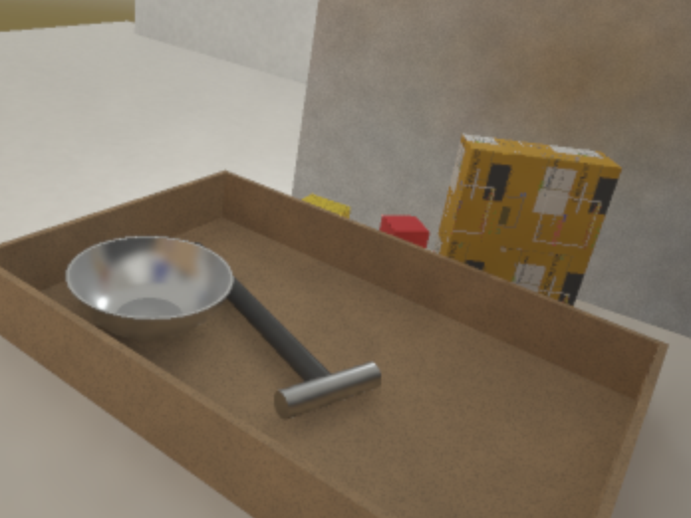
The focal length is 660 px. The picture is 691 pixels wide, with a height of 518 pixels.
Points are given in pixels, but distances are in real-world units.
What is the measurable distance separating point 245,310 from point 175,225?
0.735 feet

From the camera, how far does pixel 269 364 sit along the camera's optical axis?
68.8 centimetres

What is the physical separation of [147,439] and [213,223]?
444 millimetres

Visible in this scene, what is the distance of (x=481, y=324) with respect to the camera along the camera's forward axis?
32.05 inches

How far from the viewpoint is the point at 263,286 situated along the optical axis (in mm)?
823

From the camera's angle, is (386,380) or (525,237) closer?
(386,380)

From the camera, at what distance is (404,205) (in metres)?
1.349

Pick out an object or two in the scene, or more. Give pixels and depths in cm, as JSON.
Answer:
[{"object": "bowl", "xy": [149, 286], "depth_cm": 76.0}, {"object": "box", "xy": [527, 211], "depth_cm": 79.9}, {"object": "hammer", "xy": [300, 362], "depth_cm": 66.5}]

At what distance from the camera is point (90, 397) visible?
59.6 centimetres

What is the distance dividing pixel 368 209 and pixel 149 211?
62.7 centimetres

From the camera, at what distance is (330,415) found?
2.088 feet

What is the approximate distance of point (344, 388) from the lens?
0.644 metres

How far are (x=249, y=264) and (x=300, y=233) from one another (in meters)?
0.091

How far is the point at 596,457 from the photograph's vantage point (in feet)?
2.149

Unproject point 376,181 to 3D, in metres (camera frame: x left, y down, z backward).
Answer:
(-0.062, -0.159, -1.355)

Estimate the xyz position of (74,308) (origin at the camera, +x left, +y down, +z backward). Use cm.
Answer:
(29.9, 5.5, -71.2)
